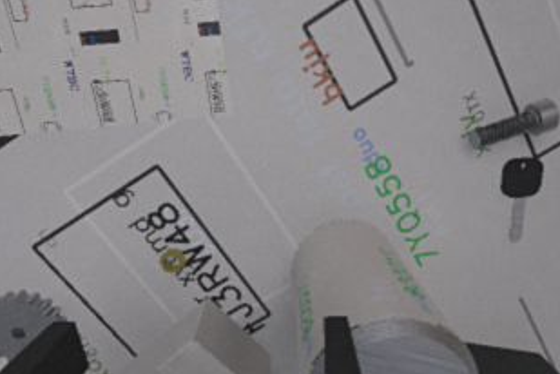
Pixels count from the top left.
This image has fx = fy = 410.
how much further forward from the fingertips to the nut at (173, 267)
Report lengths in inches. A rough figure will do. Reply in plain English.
To be level with the nut at (173, 267), the gripper must still advance 5 in.
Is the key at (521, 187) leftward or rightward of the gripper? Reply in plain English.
Relative to the end effector, the key at (521, 187) falls on the right.
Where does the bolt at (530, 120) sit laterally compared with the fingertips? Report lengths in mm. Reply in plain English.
The TCP must translate sideways to align with the bolt at (530, 120), by 153 mm right.
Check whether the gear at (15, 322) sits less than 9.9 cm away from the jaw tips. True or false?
false
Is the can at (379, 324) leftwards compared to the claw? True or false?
false
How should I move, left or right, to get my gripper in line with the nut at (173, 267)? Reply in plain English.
With the gripper as reference, the nut at (173, 267) sits to the left.
